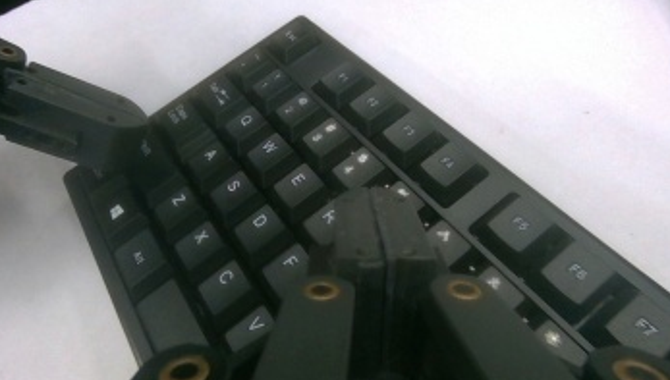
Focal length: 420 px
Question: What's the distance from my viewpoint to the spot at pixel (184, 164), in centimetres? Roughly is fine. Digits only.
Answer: 16

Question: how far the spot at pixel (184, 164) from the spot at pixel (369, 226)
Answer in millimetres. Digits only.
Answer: 101

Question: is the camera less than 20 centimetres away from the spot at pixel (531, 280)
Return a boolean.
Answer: True

